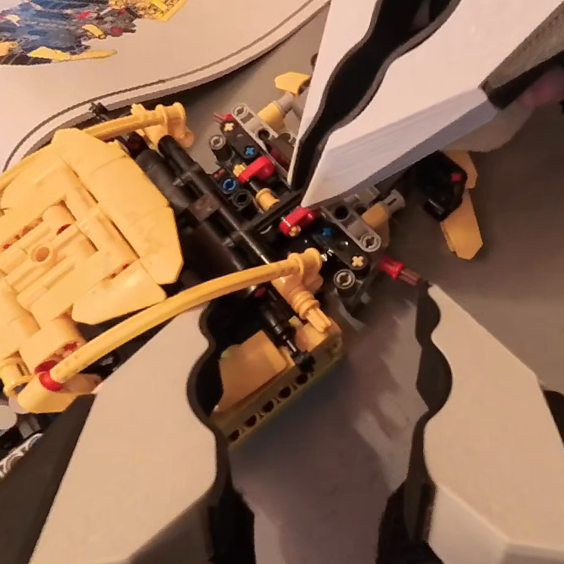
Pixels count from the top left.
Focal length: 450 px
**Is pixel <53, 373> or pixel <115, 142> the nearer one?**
Pixel <53, 373>.

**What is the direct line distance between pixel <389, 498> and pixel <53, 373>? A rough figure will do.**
4 in.

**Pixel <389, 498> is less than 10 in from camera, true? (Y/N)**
Y.

